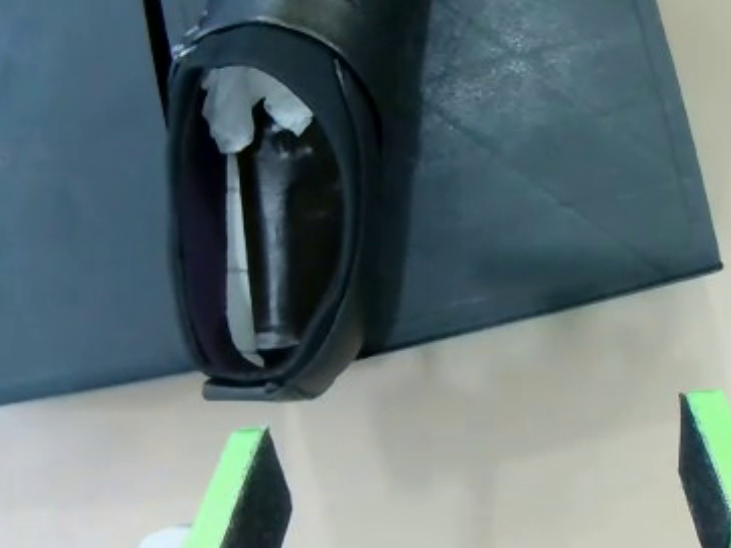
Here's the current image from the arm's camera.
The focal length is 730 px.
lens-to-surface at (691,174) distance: 28.2 cm
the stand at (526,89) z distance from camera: 29.1 cm
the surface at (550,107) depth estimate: 29.0 cm
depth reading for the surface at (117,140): 33.3 cm
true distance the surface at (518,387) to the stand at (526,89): 15.1 cm
